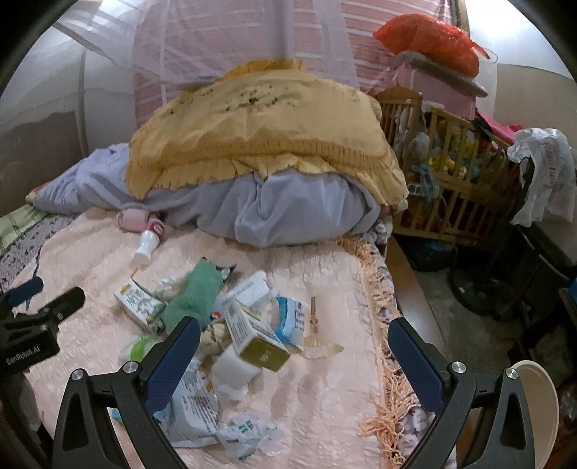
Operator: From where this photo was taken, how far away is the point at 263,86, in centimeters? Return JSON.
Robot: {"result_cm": 38.9}
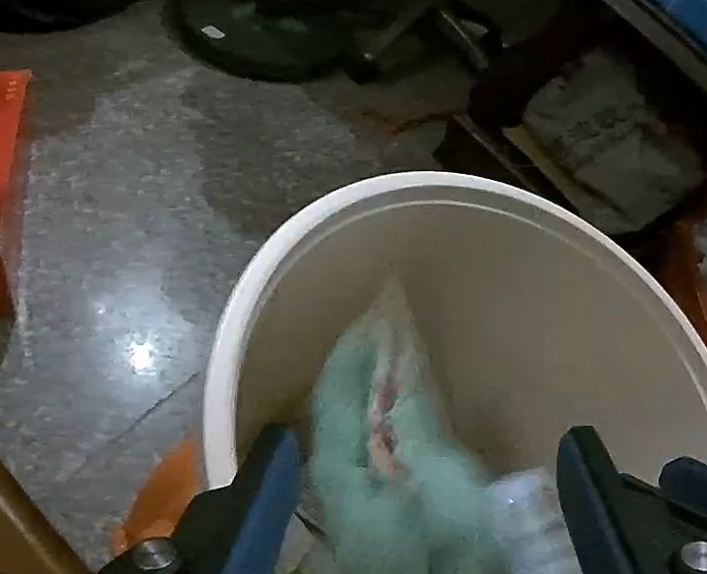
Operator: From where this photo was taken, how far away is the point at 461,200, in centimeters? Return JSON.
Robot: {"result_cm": 28.9}
